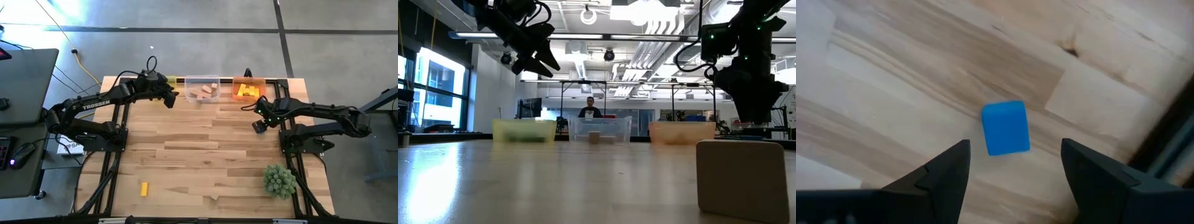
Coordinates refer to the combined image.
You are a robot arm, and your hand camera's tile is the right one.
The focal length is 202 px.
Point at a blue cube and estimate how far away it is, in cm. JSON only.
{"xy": [1004, 127], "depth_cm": 13.5}
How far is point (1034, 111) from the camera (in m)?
0.165
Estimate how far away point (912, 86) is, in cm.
16.2
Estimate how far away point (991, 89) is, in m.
0.161
